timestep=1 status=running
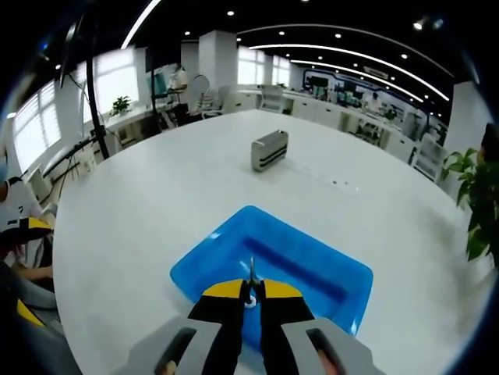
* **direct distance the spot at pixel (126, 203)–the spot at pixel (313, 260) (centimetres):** 34
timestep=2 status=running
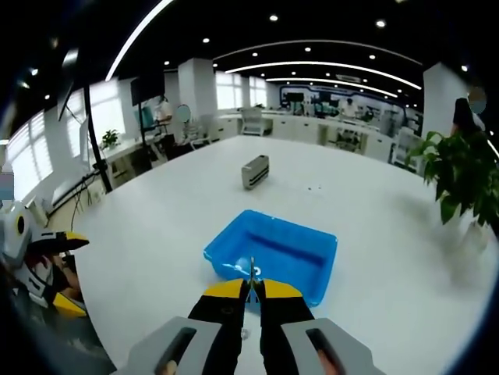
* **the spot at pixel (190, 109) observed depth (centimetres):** 340
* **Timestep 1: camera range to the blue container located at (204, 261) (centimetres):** 16
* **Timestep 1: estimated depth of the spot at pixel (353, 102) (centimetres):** 363
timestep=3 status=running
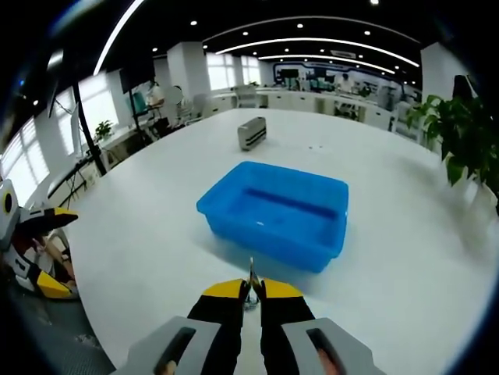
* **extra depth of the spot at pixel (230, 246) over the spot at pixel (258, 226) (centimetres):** 4
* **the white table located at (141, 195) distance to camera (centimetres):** 32
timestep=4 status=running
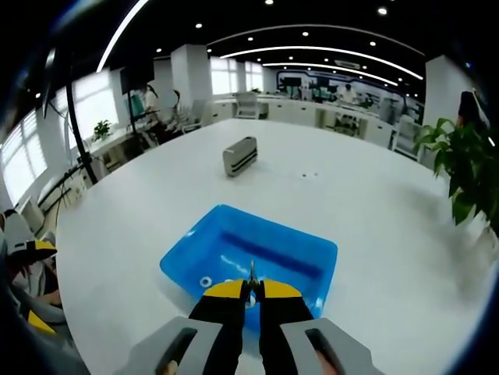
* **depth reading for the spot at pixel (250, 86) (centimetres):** 514
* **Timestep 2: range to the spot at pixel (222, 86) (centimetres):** 454
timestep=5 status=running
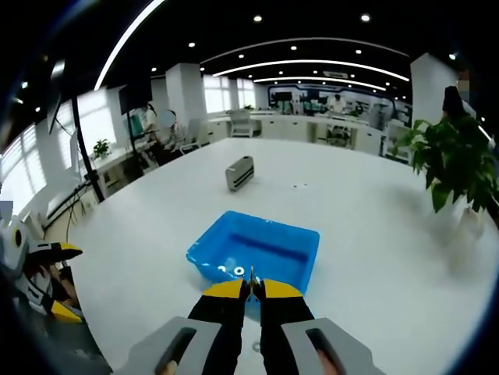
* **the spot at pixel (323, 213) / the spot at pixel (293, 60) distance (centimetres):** 484
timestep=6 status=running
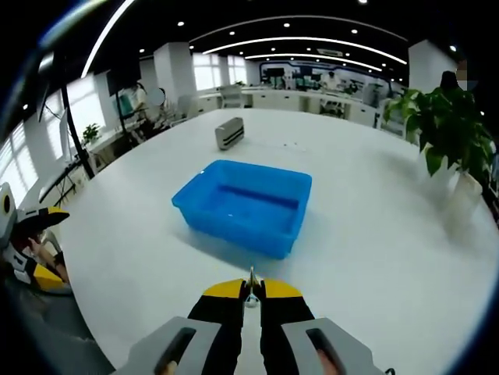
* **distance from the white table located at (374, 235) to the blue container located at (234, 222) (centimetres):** 21
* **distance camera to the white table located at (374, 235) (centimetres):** 20
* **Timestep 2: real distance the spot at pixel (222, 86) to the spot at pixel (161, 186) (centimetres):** 556
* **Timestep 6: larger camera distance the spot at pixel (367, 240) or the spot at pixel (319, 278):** spot at pixel (367, 240)
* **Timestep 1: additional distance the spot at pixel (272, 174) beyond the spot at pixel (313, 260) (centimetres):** 18
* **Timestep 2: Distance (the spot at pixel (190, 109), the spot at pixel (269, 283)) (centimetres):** 426
